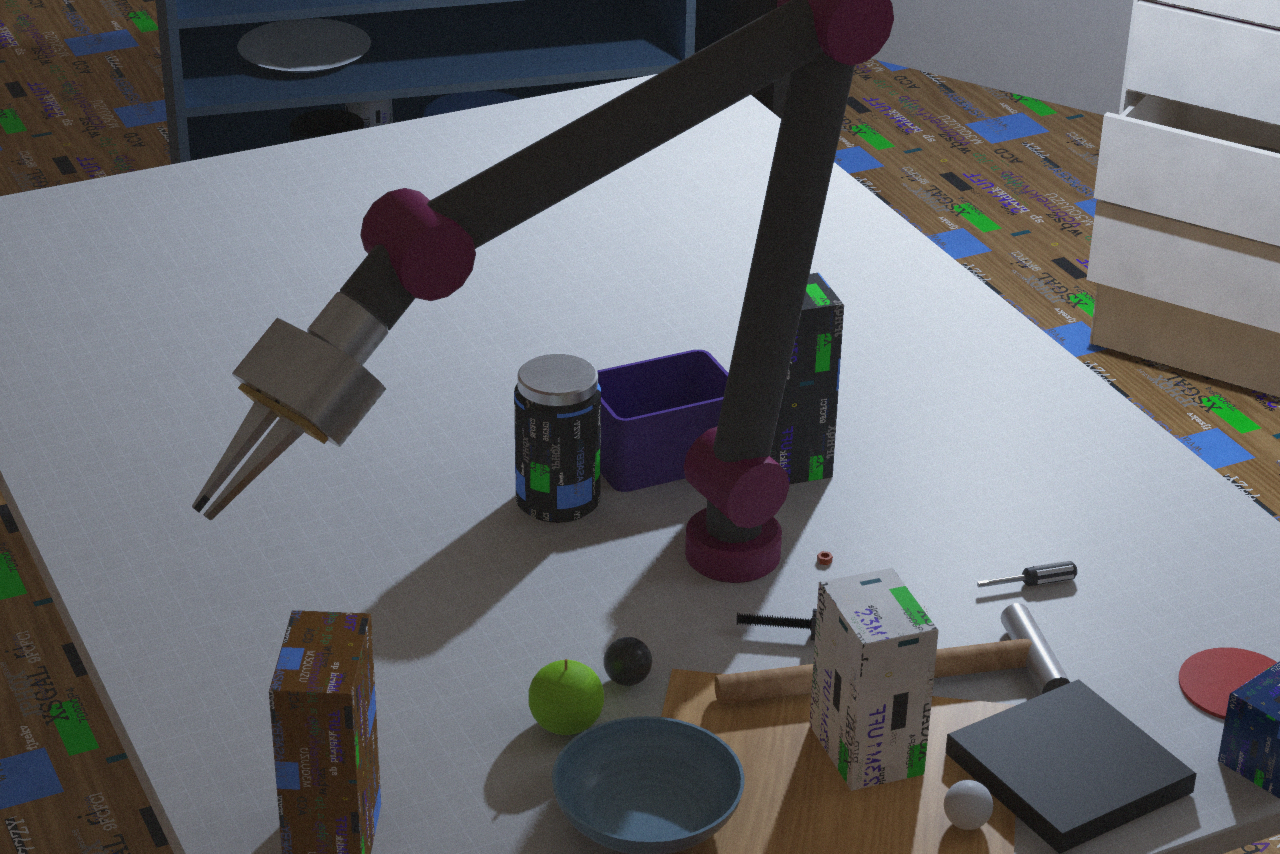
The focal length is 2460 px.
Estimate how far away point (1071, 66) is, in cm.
463.6
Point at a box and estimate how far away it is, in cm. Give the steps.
Pixel: (872, 678)
Edge pixels: (866, 786), (880, 570)
Apparent size = √((880 − 866)² + (786 − 570)²) = 216 px
Actual size ≈ 17.9 cm
Distance from the camera = focal length × actual size ÷ apparent size = 2460 × 17.9 ÷ 216 = 203.9 cm
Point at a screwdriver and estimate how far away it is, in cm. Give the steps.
Pixel: (1039, 575)
Edge pixels: (977, 584), (1076, 569)
Apparent size = √((1076 − 977)² + (584 − 569)²) = 100 px
Actual size ≈ 9.5 cm
Distance from the camera = focal length × actual size ÷ apparent size = 2460 × 9.5 ÷ 100 = 233.7 cm
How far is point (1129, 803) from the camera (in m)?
1.997
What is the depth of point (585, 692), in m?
2.067
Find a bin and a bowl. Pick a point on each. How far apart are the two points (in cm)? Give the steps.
Bin: pixel (661, 433), depth ≈ 239.6 cm
Bowl: pixel (648, 784), depth ≈ 203.5 cm
Difference in the image plane ≈ 28.9 cm
Depth difference = 239.6 − 203.5 = 36.1 cm
Distance = √(difference in the image plane² + depth difference²) = √(28.9² + 36.1²) = 46.2 cm
